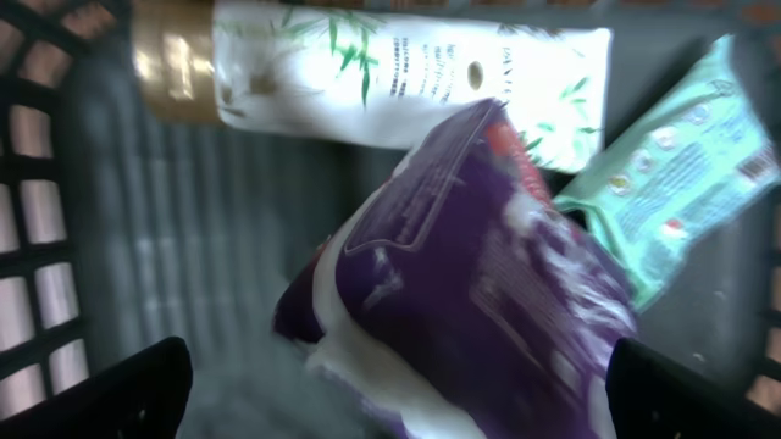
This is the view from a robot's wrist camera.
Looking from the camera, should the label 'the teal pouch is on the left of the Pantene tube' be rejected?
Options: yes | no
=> yes
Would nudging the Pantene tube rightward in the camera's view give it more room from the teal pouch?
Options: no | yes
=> no
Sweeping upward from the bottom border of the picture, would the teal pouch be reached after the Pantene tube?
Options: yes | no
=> no
